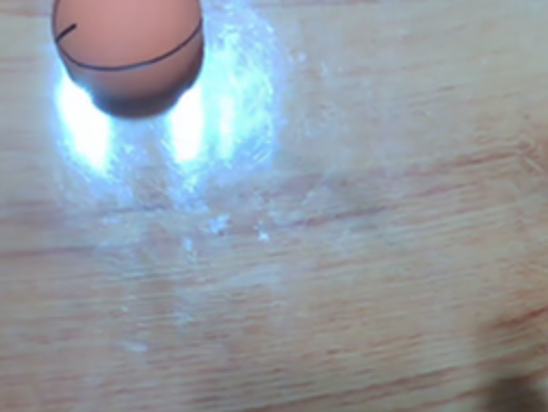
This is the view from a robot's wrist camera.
1. Compute the depth of point (29, 94) in camera coordinates. Report lengths in cm. A rough figure will do. Say it as you would aloud.
forty-two centimetres
2. Compute the depth of point (499, 389) in camera coordinates. Report lengths in cm. A rough figure will do. Say it as you would aloud.
forty-three centimetres
3. Compute the depth of point (403, 230) in camera coordinates. Report lengths in cm. A rough figure will do. Say it as you would aloud.
forty-three centimetres
4. Compute the depth of point (219, 85) in camera coordinates. Report lengths in cm. A rough figure will do. Say it as you would aloud.
forty-three centimetres
5. Compute the depth of point (98, 319) in camera coordinates. Report lengths in cm. A rough figure will do. Say it as you would aloud.
forty-two centimetres
6. Compute the depth of point (107, 393) in camera coordinates. Report lengths in cm. A rough figure will do. Say it as you would aloud.
forty-two centimetres
7. If I'm looking through this camera, how far away is point (109, 63) (cm)? A rough figure will do. Say it as you would aloud.
thirty-seven centimetres
